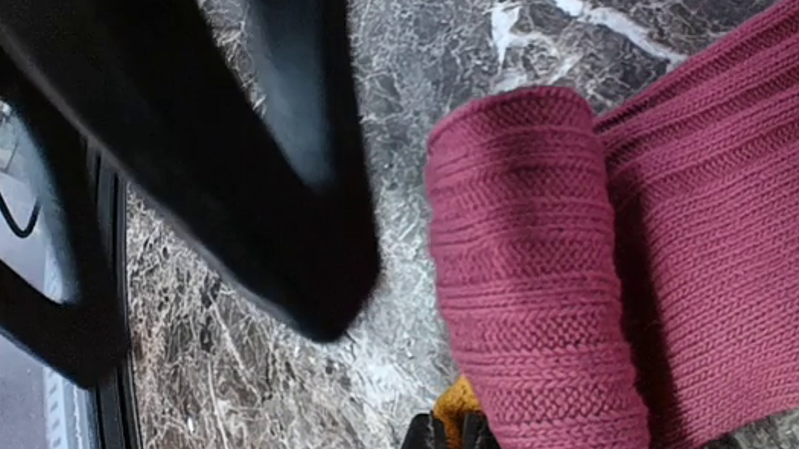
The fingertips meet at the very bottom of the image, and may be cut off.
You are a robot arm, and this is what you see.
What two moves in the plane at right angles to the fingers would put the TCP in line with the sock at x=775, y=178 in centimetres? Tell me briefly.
5.7 centimeters right and 5.2 centimeters up in the gripper frame.
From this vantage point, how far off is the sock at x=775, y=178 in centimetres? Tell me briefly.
I'd say 8.0 centimeters.
